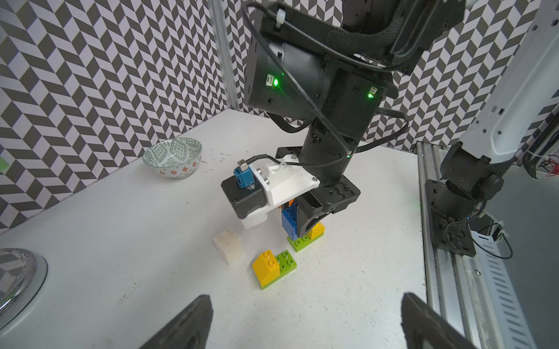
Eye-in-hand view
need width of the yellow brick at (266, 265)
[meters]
Around 0.039 meters across.
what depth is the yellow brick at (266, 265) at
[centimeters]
The camera is 28.2 centimeters from the yellow brick at (266, 265).
